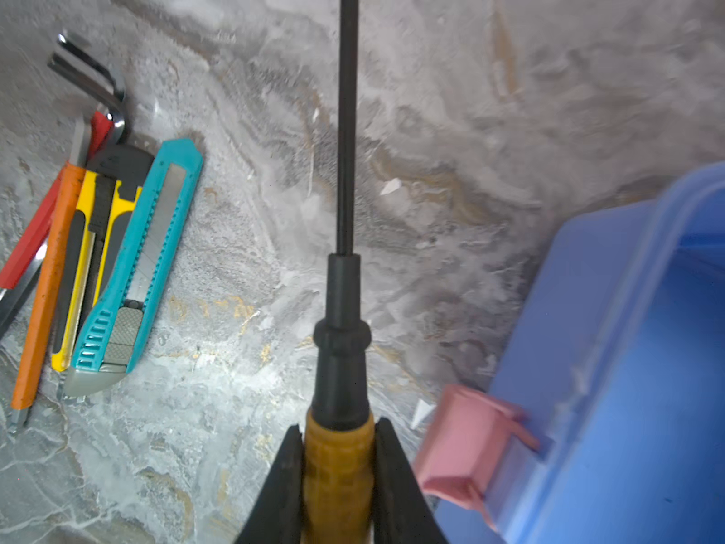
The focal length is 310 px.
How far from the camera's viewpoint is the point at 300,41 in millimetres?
181

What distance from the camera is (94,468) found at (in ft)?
0.634

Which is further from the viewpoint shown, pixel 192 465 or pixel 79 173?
pixel 192 465

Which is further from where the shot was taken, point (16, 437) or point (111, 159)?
point (16, 437)

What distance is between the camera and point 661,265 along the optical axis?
0.389ft

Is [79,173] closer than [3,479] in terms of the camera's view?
Yes

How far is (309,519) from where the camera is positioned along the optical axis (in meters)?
0.074

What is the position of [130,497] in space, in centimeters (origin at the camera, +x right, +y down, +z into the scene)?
(-16.0, 14.6, 19.5)

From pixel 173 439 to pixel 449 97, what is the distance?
27.1 cm

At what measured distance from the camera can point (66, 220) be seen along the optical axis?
0.170 m

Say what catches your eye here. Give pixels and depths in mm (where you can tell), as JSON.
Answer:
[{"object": "teal utility knife", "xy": [142, 254], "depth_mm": 174}, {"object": "yellow-and-black utility knife", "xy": [104, 225], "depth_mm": 170}, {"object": "red-sleeved hex key", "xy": [34, 236], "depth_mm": 177}, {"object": "screwdriver", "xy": [342, 302]}]

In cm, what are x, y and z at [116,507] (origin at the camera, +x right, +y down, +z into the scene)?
(-17.1, 15.3, 19.5)

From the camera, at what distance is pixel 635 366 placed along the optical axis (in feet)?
0.640

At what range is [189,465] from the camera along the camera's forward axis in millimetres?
194

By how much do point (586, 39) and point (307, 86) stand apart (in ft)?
0.531

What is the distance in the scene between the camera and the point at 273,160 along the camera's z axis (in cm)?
18.5

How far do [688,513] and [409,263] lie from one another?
21.1 centimetres

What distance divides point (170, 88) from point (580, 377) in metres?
0.259
